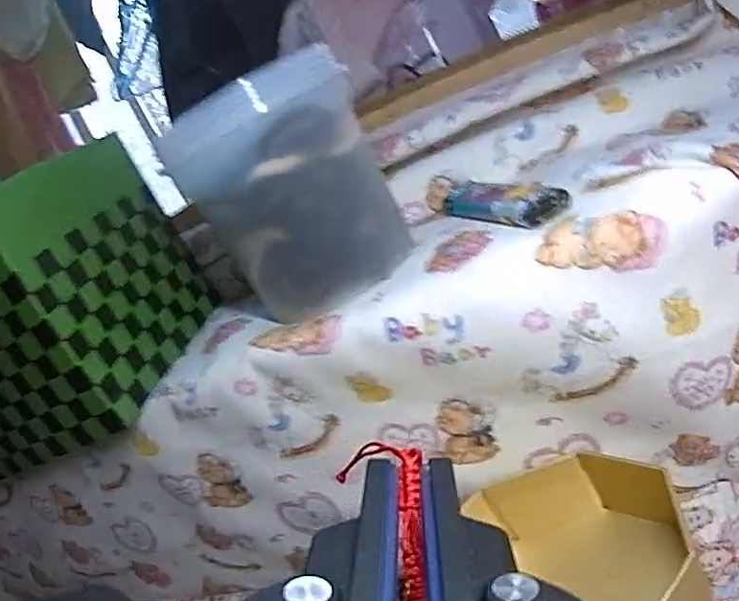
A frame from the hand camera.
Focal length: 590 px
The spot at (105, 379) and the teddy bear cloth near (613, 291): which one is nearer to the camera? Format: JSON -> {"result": "teddy bear cloth near (613, 291)"}
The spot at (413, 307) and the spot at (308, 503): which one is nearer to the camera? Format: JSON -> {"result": "spot at (413, 307)"}
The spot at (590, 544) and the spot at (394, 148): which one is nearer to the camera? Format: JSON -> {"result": "spot at (590, 544)"}
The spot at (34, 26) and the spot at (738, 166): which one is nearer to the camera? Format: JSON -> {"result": "spot at (738, 166)"}
